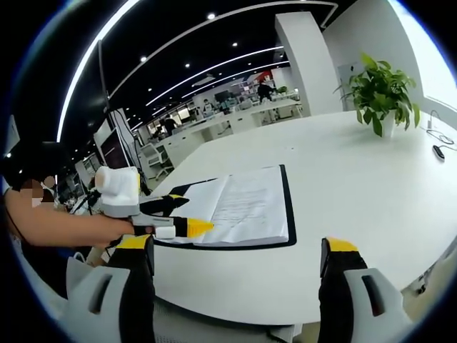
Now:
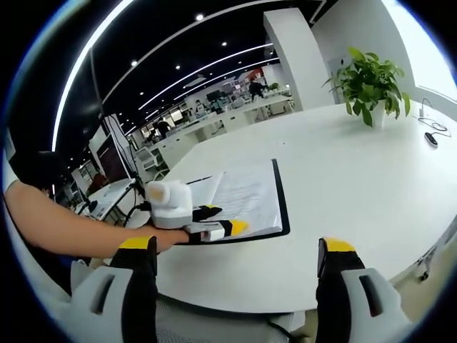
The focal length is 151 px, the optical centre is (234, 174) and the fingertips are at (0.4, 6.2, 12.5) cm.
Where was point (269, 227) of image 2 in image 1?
[275, 236]
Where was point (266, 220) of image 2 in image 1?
[272, 228]
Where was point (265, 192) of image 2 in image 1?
[271, 199]
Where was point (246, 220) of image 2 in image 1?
[251, 227]
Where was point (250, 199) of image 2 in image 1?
[256, 205]
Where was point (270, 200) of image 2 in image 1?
[276, 208]
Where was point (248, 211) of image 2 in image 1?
[254, 217]
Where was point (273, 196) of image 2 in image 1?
[280, 203]
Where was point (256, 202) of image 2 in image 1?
[262, 209]
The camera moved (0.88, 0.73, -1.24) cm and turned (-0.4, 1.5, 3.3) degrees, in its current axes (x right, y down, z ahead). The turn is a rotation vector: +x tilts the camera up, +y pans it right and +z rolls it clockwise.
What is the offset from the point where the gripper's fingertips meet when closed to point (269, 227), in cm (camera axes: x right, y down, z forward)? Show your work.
Same point in image 1: (275, 236)
Lens distortion: small
With the camera's turn undone = (275, 236) rotated by (0.4, -1.5, -3.3) degrees = (274, 232)
Disparity in x = 274 − 269 = 5 px, too small to triangulate
Estimated depth ≈ 27.2 cm
Right of the camera ≈ 6.8 cm
Down from the camera ≈ 10.2 cm
From the fingertips = (right, down, depth) − fingertips = (6.8, 10.2, 27.2) − (0.4, 6.2, 12.5) = (6.4, 4.0, 14.7) cm
Between the fingers? no
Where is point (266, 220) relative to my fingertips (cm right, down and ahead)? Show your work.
Same point in image 1: (272, 228)
Lens distortion: small
With the camera's turn undone = (272, 228) rotated by (0.4, -1.5, -3.3) degrees = (271, 224)
Disparity in x = 271 − 266 = 5 px, too small to triangulate
Estimated depth ≈ 29.2 cm
Right of the camera ≈ 6.5 cm
Down from the camera ≈ 9.3 cm
From the fingertips = (right, down, depth) − fingertips = (6.5, 9.3, 29.2) − (0.4, 6.2, 12.5) = (6.1, 3.1, 16.7) cm
Between the fingers? no
